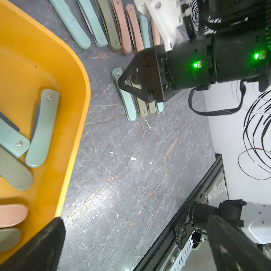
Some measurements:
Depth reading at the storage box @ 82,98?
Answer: 7.1 inches.
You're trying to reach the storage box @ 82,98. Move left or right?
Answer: Left.
